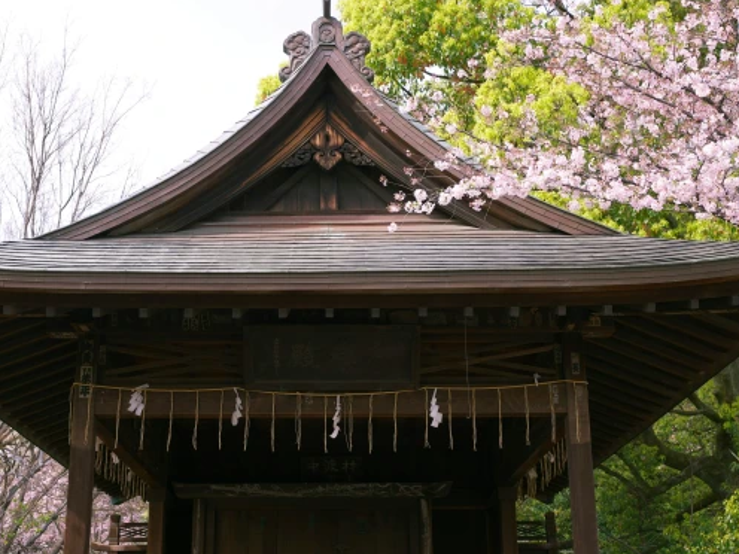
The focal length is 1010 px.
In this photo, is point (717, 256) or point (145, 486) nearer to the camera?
point (717, 256)

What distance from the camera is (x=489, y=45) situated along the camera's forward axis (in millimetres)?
21878

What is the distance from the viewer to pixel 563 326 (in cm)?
895

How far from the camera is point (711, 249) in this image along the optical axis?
874cm

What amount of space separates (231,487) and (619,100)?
8181 millimetres

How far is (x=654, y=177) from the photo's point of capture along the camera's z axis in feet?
43.1

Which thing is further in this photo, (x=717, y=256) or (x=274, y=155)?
(x=274, y=155)

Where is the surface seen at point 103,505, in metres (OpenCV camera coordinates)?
(-6.34, 5.45, 23.67)

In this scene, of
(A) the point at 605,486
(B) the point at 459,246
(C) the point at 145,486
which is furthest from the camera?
(A) the point at 605,486

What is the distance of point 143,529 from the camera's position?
45.3 ft

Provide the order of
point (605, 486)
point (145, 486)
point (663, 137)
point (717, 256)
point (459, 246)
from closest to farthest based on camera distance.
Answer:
point (717, 256) → point (459, 246) → point (145, 486) → point (663, 137) → point (605, 486)

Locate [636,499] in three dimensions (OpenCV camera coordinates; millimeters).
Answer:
(4855, 4050, 18394)

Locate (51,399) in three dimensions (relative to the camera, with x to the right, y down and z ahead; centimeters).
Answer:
(-362, 140, 1132)

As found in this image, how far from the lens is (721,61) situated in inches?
550

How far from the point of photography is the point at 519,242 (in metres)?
9.89

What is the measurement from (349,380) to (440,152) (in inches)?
113

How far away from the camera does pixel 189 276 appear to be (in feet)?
26.2

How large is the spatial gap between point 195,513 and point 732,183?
7370mm

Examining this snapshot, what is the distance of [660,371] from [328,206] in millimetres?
3841

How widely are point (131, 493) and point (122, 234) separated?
4789 millimetres

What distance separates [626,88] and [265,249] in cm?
774

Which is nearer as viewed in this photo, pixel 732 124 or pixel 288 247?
pixel 288 247

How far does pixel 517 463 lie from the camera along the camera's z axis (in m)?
11.2
